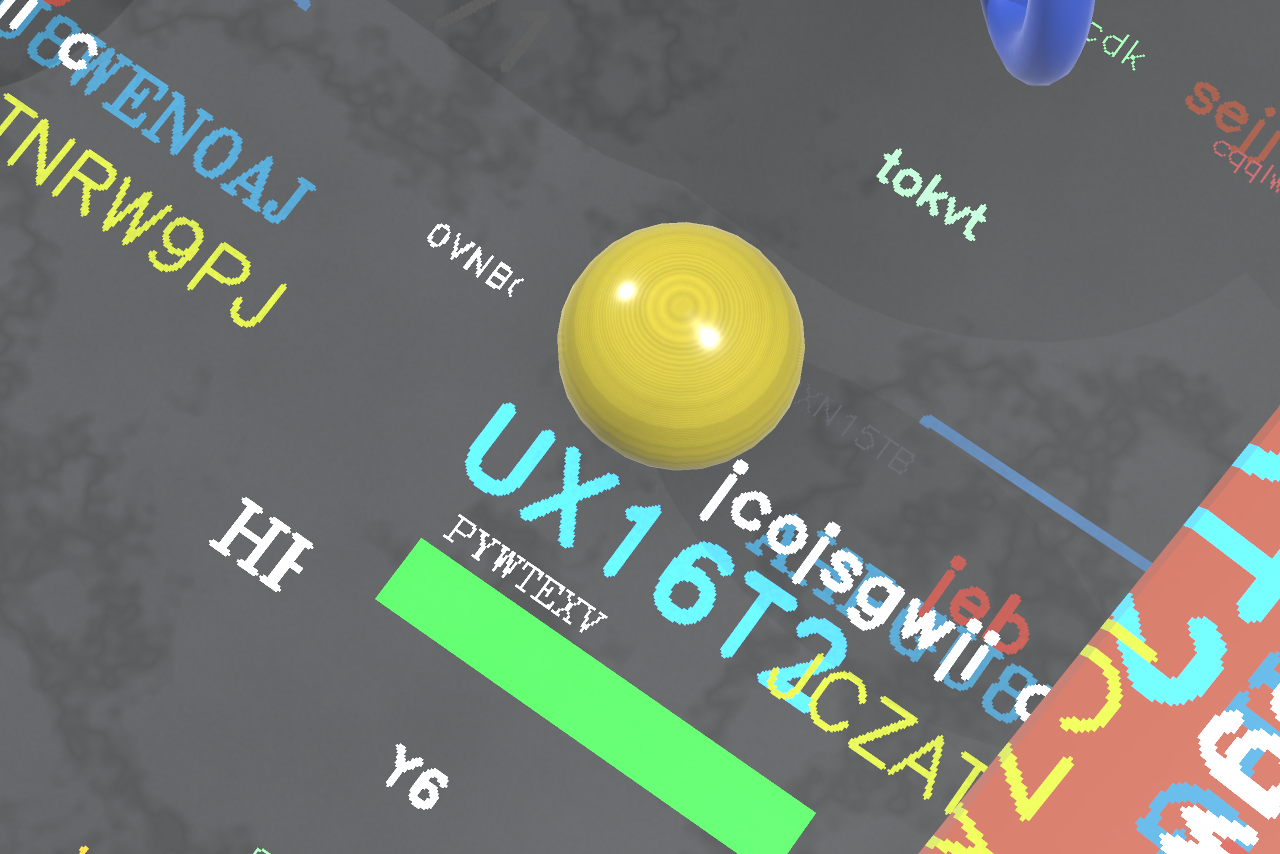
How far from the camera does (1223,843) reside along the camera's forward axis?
0.298 m

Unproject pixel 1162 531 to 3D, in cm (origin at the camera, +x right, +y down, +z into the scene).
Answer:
(8.6, 1.7, 59.6)

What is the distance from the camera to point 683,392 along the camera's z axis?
22.26 inches

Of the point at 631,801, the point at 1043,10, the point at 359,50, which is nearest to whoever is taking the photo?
the point at 1043,10

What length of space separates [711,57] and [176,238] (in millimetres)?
96

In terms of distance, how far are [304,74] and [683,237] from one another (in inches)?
3.32

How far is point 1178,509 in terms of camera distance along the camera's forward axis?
0.597 m

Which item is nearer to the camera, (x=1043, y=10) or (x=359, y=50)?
(x=1043, y=10)

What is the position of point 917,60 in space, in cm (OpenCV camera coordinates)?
(4.7, -6.3, 62.0)

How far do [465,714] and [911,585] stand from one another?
0.248ft

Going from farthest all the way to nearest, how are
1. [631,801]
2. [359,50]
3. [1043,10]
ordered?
[359,50], [631,801], [1043,10]

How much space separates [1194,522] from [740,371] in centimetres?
26.2

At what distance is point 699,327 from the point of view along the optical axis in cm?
56.4

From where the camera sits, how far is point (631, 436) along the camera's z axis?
0.573 metres

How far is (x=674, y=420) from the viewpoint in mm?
568

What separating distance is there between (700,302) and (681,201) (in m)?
0.051

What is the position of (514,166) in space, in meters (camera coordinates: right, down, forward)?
(-0.021, -0.044, 0.614)

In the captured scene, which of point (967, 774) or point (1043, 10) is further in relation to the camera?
point (967, 774)

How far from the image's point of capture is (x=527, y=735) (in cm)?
58.6

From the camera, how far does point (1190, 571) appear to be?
0.305m

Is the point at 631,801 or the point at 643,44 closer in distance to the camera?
the point at 631,801

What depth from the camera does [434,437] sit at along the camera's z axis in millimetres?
600

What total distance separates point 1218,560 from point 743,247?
276 millimetres
